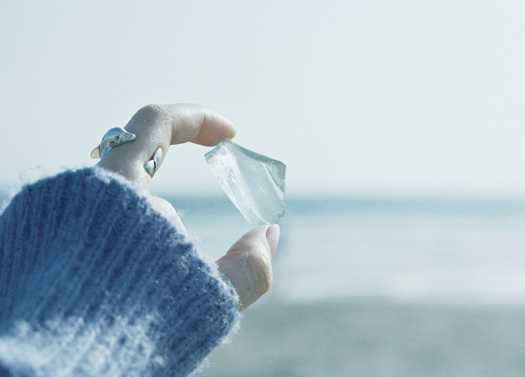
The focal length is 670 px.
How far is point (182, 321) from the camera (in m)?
0.24
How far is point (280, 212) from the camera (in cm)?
34.0
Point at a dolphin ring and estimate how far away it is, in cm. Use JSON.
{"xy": [120, 139], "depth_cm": 27.5}
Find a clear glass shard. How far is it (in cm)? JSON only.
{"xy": [250, 181], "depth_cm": 34.4}
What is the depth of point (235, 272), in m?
0.29
